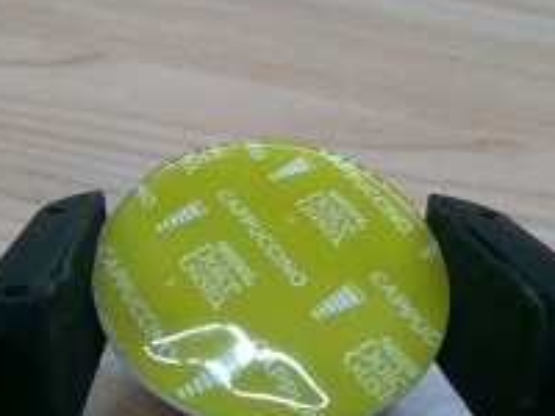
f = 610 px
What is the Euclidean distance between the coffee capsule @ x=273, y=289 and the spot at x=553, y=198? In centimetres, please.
About 10.2 cm
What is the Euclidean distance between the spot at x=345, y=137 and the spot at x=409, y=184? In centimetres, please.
About 2.0 cm
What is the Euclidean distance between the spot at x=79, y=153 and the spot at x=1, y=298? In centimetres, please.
About 8.6 cm
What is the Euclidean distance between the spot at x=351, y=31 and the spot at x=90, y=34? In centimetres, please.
About 7.6 cm
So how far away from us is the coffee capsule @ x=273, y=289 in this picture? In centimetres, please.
About 7.7 cm
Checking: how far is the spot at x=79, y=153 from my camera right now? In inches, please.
About 5.8 in
